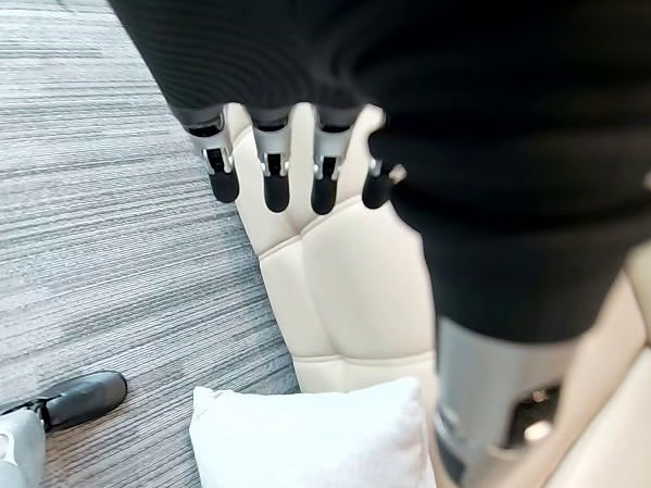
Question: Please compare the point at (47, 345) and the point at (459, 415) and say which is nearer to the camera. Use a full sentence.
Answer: In the depth comparison of the point at (47, 345) and the point at (459, 415), the closer one is the point at (459, 415).

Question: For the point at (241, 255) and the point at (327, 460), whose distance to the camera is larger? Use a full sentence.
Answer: Comparing the point at (327, 460) and the point at (241, 255), the more distant object is the point at (241, 255).

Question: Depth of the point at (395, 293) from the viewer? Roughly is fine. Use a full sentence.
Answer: As far as I can tell, the point at (395, 293) is 0.40 meters from the camera.

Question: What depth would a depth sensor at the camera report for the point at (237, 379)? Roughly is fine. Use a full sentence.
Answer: Along the camera's viewing axis, the point at (237, 379) is 0.60 meters out.

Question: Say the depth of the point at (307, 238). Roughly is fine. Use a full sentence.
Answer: The camera sees the point at (307, 238) at a depth of 0.52 meters.

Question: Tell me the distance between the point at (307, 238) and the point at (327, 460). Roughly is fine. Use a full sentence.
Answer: The point at (307, 238) and the point at (327, 460) sit about 0.29 meters from each other.

